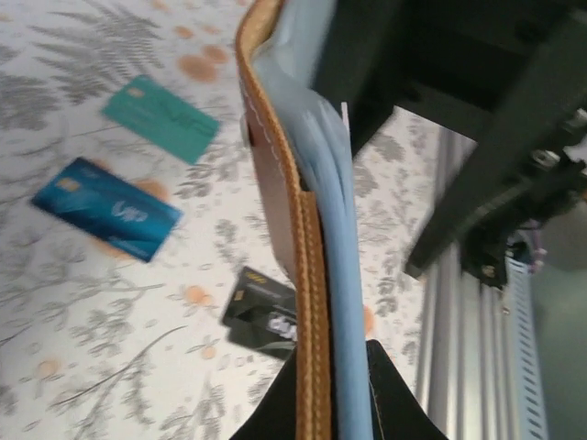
Which is nearer to us in this shot, the blue card located at 97,202 or the teal card located at 143,107?
Answer: The blue card.
Please, the length of the teal card located at 143,107 (inches)?
Answer: Approximately 3.4 inches.
